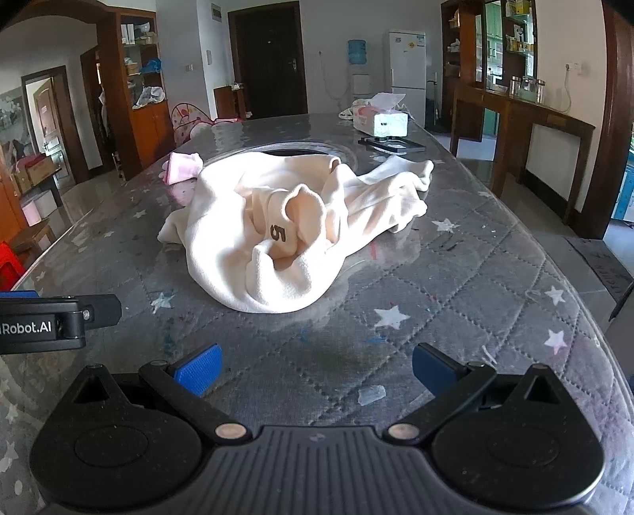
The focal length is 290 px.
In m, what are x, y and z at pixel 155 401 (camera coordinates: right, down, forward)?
(-0.046, 0.036, 0.069)

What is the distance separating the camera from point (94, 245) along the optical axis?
314 mm

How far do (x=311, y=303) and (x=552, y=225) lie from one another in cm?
213.8

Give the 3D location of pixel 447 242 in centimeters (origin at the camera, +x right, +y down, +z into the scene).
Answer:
(12.4, -3.0, 25.9)

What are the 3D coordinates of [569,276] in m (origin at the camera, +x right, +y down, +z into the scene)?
(1.346, 0.015, 1.137)

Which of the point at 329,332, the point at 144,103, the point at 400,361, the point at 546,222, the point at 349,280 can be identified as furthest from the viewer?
the point at 144,103

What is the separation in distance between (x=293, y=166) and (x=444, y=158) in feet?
1.004

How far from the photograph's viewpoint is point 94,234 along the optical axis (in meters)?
0.343

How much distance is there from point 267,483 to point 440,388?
0.264ft

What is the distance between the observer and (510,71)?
1.871 metres

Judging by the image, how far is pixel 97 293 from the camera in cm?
23.4

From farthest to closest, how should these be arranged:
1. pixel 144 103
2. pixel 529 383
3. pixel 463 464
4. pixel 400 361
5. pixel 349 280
pixel 144 103 > pixel 349 280 > pixel 400 361 > pixel 529 383 > pixel 463 464

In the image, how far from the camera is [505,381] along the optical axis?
0.072m

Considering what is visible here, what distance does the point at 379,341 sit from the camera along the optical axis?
0.589 ft

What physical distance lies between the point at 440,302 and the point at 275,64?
457.3cm

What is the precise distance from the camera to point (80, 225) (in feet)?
1.256

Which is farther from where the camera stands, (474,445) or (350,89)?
(350,89)

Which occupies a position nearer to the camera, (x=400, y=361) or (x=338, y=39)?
(x=400, y=361)

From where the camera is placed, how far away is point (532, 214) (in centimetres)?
163.9

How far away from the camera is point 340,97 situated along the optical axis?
3.685m

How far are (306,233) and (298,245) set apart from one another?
2.0 cm

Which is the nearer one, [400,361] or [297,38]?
[400,361]

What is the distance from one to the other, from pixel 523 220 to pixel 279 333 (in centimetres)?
201.1
